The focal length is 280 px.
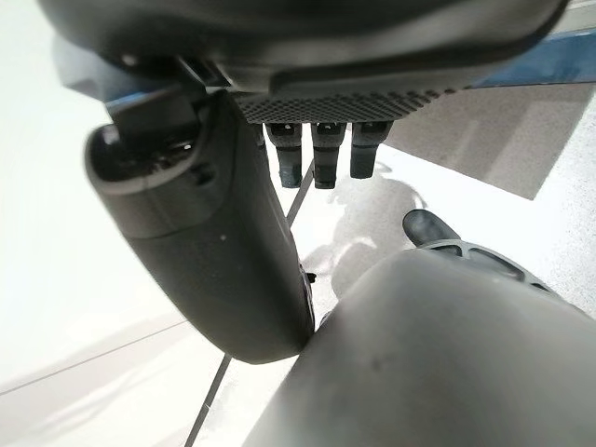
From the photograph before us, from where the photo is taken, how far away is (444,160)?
605 millimetres

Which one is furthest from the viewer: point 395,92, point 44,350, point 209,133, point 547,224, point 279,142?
point 547,224

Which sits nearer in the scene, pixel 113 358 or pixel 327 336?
pixel 327 336

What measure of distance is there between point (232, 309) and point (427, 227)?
23.07 inches

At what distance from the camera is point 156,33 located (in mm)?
44

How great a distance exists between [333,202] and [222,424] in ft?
2.289

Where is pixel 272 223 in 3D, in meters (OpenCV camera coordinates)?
(-0.006, -0.002, 0.063)

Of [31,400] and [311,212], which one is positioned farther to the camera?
[311,212]

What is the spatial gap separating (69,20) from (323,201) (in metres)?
0.670

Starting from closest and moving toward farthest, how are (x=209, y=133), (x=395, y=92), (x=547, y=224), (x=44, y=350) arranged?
(x=209, y=133), (x=395, y=92), (x=44, y=350), (x=547, y=224)

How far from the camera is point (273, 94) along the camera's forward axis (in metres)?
0.069

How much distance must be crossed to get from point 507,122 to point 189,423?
0.970 metres

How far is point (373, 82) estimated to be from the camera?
0.208ft

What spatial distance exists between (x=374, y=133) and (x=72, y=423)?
19.01 inches

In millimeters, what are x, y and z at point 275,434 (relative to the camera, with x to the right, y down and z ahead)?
(-5, 44, 62)

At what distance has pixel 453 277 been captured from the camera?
0.310 ft

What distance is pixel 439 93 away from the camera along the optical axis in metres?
0.069

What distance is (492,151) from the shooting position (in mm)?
572

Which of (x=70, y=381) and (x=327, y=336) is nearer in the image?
(x=327, y=336)

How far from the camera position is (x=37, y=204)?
0.220m

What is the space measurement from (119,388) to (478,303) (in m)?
0.487

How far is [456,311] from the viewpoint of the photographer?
8.1cm

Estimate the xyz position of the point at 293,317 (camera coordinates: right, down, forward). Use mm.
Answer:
(-1, 23, 76)
